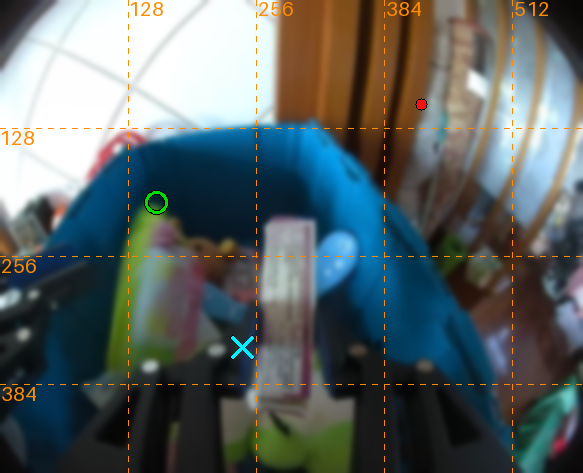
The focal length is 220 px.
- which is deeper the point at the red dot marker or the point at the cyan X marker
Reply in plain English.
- The point at the red dot marker.
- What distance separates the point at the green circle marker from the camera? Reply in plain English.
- Close to 44.7 cm.
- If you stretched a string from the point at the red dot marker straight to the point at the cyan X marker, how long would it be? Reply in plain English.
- approx 85.4 cm
